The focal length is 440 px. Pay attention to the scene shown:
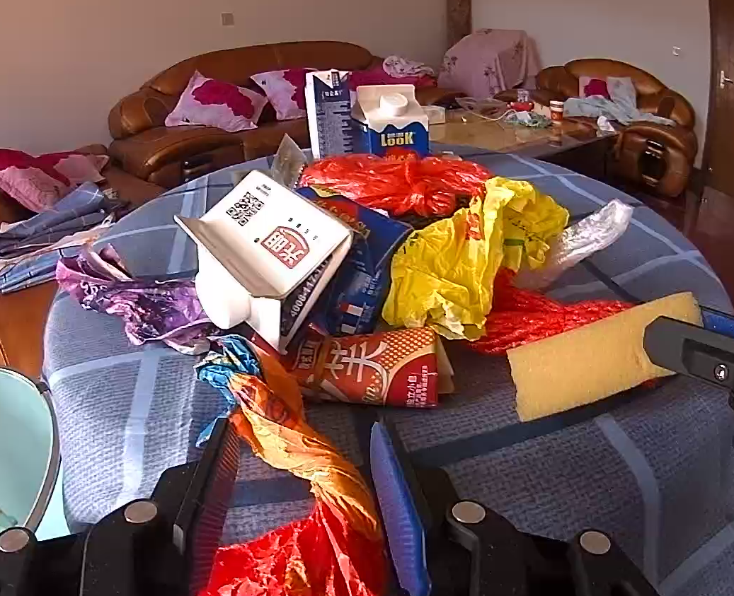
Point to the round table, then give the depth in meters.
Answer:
(657, 495), 0.136 meters

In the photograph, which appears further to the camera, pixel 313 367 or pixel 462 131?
pixel 462 131

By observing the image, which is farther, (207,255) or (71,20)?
(71,20)

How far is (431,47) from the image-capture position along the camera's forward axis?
3759 millimetres

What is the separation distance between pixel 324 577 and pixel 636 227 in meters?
0.396

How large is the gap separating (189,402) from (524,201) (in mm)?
191

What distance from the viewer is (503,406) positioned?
0.184m

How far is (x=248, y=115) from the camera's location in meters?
2.121

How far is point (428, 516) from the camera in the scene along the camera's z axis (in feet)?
0.254

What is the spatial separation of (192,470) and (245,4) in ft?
10.669

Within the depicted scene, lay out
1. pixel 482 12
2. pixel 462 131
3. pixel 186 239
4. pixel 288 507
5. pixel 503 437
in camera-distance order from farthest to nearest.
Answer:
1. pixel 482 12
2. pixel 462 131
3. pixel 186 239
4. pixel 503 437
5. pixel 288 507

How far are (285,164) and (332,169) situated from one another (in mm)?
161

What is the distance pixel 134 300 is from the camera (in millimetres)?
220

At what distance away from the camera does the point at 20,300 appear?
72.5 centimetres

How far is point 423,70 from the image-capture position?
9.216ft

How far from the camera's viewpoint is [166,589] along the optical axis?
0.188 ft

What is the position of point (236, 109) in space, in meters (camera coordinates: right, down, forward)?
(-0.656, -1.006, 2.076)

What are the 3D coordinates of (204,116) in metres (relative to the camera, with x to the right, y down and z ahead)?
(-0.798, -0.943, 1.983)
